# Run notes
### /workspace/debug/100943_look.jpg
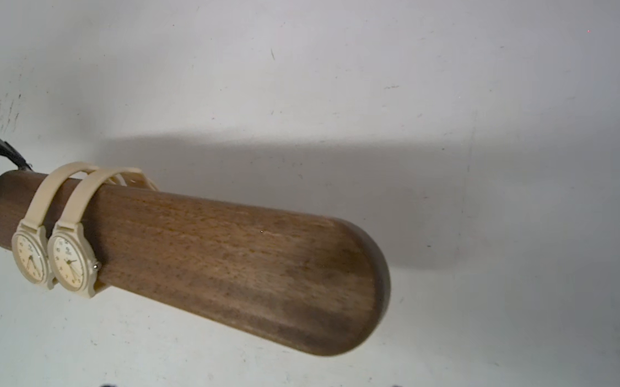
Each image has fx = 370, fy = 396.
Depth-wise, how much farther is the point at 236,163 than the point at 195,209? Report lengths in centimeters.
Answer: The point at 236,163 sits 10.4 centimeters further back.
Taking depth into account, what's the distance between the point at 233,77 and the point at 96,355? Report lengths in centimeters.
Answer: Around 22.8 centimeters, point to point.
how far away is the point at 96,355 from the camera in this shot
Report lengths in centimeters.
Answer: Maybe 25.3 centimeters.
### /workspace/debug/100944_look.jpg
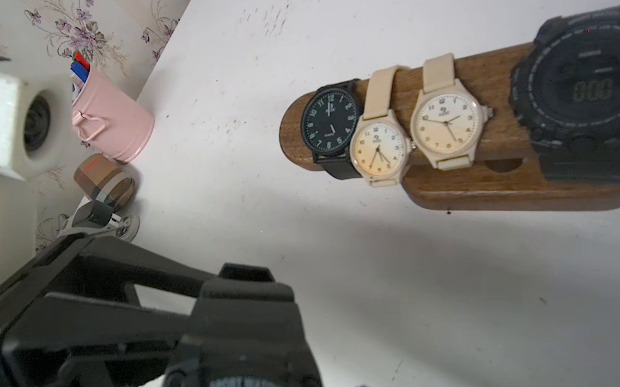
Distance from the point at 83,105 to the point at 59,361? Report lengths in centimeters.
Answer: That's roughly 44.6 centimeters.
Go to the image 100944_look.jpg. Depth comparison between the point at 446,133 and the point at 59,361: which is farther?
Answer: The point at 446,133, by depth.
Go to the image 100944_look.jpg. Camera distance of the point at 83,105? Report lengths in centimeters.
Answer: Looks like 45.5 centimeters.
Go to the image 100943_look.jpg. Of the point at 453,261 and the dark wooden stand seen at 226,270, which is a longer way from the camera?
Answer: That's the point at 453,261.
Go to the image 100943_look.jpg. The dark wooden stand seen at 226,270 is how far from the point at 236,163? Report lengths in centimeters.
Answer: Roughly 12.8 centimeters in a straight line.
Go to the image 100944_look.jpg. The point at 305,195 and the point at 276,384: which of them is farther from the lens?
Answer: Farther: the point at 305,195
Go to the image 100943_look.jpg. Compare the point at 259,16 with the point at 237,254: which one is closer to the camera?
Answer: Going with the point at 237,254.
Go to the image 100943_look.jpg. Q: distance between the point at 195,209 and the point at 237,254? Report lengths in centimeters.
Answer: 3.1 centimeters
